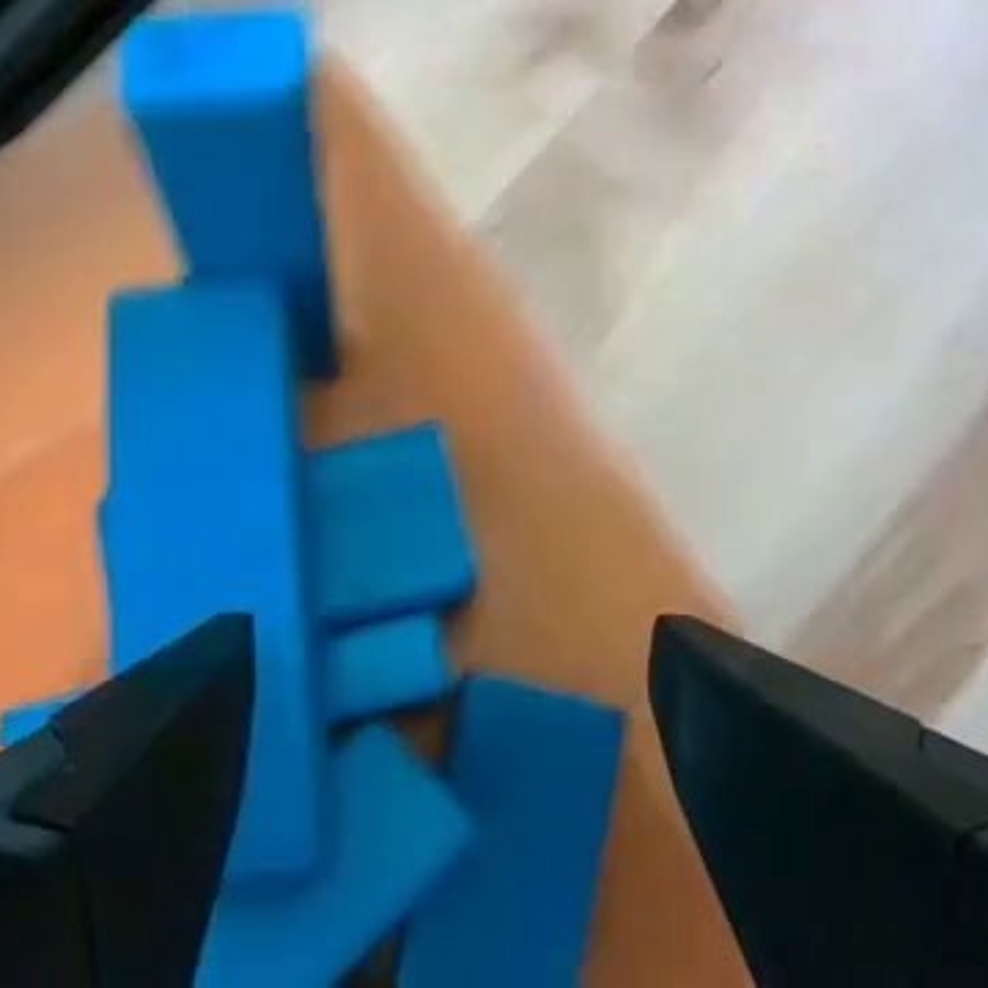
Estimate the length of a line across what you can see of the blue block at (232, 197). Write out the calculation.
Physical span ≈ 2.3 cm
Endpoints: (166, 204), (317, 190)
Apparent span = √((317 - 166)² + (204 - 190)²) = 152 px
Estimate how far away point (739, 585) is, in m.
0.173
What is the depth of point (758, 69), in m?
0.197
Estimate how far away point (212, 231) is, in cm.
14.0
